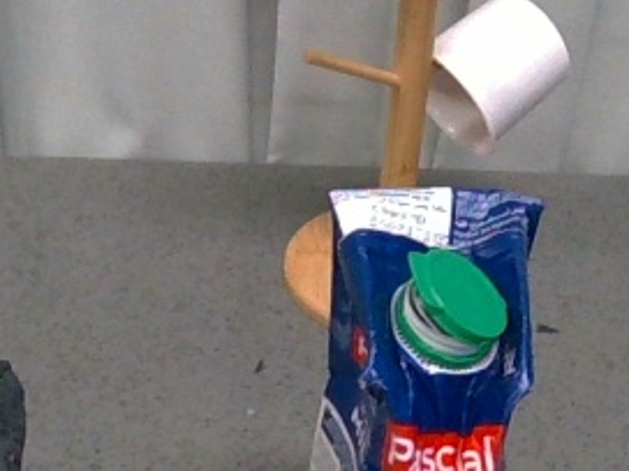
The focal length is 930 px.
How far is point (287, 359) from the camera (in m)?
0.520
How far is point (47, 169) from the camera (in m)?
0.673
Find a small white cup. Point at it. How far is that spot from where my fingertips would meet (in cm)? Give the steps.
Where the fingertips would meet: pixel (407, 394), depth ≈ 10.2 cm
Small white cup: pixel (502, 56), depth ≈ 50.6 cm
Ahead = object depth − fingertip depth = 50.6 − 10.2 = 40.4 cm
Right of the fingertips ≈ 9.3 cm
Down from the fingertips ≈ -11.2 cm
Straight-line distance = √(ahead² + right² + down²) = √(40.4² + 9.3² + (-11.2)²) = 42.9 cm
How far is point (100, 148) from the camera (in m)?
0.695
